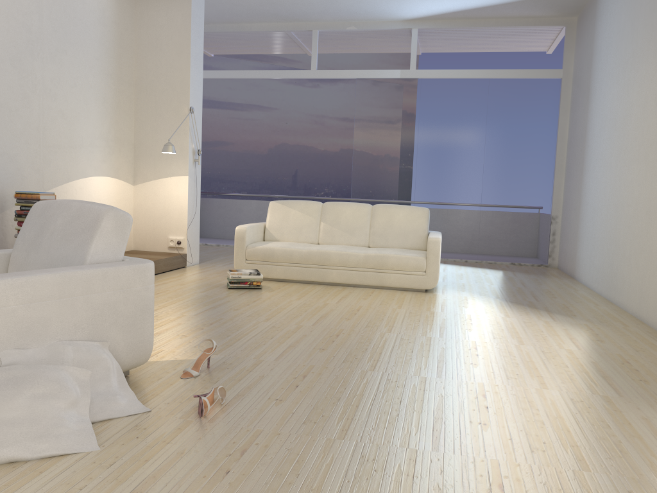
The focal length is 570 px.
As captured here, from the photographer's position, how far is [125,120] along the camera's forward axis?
662cm

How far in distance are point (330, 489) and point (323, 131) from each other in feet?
43.6

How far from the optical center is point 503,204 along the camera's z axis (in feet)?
27.9

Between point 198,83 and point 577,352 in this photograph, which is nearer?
point 577,352

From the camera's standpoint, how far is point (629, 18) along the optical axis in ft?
18.3

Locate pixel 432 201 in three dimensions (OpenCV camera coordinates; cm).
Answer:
(159, -68, 872)

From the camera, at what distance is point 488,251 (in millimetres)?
8610

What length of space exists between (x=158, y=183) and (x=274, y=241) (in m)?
1.64

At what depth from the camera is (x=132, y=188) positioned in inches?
270

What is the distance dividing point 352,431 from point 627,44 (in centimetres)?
513

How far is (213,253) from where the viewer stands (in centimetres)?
844

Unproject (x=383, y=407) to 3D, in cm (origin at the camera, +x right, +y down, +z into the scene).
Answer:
(25, 72, 255)

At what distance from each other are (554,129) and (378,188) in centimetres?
270

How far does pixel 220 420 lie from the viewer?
2336 millimetres

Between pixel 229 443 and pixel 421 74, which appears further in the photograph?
pixel 421 74

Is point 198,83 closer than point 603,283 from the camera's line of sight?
No

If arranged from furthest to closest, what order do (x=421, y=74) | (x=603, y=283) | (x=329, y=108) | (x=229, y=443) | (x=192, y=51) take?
(x=329, y=108), (x=421, y=74), (x=192, y=51), (x=603, y=283), (x=229, y=443)

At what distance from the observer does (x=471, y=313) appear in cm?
475

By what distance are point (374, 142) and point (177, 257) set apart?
376 centimetres

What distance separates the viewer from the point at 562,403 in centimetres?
270

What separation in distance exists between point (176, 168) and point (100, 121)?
3.23 feet

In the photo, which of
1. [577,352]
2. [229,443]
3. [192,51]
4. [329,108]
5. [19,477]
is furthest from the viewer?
[329,108]

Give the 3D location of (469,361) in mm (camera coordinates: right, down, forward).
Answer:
(832, 673, 3345)
